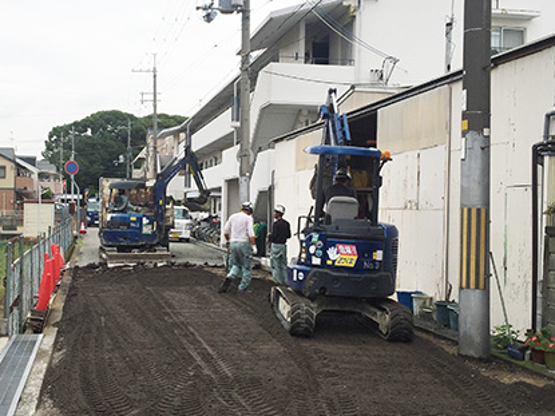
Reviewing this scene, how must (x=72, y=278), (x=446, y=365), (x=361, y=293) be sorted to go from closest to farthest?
(x=446, y=365) < (x=361, y=293) < (x=72, y=278)

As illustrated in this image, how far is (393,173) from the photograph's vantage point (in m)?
14.6

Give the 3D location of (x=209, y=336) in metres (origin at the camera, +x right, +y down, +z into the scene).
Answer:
(-1.00, 1.87, 10.19)

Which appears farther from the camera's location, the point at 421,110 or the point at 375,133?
the point at 375,133

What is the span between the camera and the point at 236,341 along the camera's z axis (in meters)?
9.87

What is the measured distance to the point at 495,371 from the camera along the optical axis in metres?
8.63

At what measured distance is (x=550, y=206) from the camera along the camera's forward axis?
902cm

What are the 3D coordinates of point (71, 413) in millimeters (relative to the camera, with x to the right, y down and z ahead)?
(-1900, 1904, 6347)

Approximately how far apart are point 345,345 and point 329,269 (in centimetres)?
111

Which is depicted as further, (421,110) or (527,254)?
(421,110)

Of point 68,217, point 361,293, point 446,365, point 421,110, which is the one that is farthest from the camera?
point 68,217

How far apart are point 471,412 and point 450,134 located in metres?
6.40

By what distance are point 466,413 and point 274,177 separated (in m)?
17.2

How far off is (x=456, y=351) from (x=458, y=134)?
3.95 meters

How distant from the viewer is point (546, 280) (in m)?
9.16

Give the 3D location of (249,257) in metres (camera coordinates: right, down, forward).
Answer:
(-0.61, 1.07, 15.14)

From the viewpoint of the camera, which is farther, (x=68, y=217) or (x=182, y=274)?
(x=68, y=217)

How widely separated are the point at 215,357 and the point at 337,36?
24.8 metres

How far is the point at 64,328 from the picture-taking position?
35.1ft

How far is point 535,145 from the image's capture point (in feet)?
31.1

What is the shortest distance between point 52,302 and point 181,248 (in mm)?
18651

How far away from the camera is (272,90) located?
91.7 feet

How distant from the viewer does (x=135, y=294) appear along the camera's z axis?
47.8 feet
